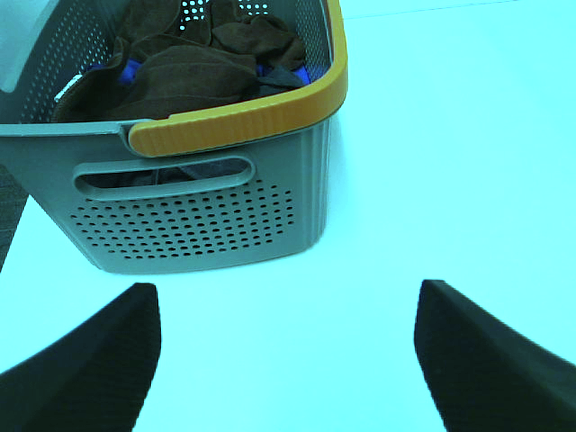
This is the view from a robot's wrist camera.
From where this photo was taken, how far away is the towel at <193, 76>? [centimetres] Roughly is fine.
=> about 41 cm
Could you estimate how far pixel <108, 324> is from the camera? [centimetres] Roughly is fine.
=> about 9 cm
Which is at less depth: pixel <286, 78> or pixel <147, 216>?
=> pixel <147, 216>
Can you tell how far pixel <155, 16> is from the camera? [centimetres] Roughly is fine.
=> about 54 cm
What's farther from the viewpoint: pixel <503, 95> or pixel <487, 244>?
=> pixel <503, 95>
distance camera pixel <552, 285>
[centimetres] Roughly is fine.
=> about 39 cm
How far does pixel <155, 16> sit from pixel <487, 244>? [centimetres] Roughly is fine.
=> about 45 cm
